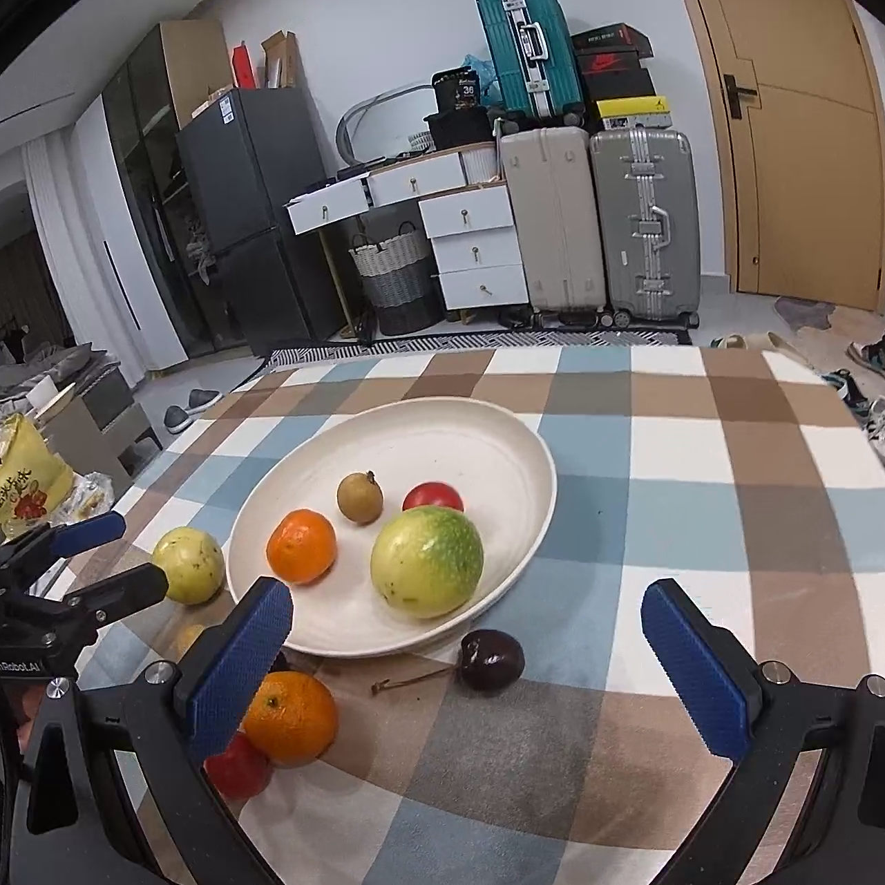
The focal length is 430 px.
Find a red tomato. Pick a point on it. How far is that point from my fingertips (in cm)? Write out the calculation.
Where the fingertips would meet: at (471, 583), depth ~ 12.9 cm
Red tomato: at (433, 491), depth ~ 21.9 cm
Forward = object depth - fingertip depth = 21.9 - 12.9 = 9.0 cm
Right of the fingertips ~ -1.9 cm
Down from the fingertips ~ -2.4 cm
Straight-line distance = sqrt(forward**2 + right**2 + down**2) = sqrt(9.0**2 + (-1.9)**2 + (-2.4)**2) = 9.5 cm
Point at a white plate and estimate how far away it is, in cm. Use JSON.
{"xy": [472, 445], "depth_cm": 28.5}
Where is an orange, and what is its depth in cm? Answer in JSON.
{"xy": [291, 722], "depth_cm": 13.2}
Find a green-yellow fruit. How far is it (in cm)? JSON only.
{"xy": [191, 560], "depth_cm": 20.6}
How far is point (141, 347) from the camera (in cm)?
254.1
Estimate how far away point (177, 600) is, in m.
0.207
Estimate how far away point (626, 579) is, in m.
0.188
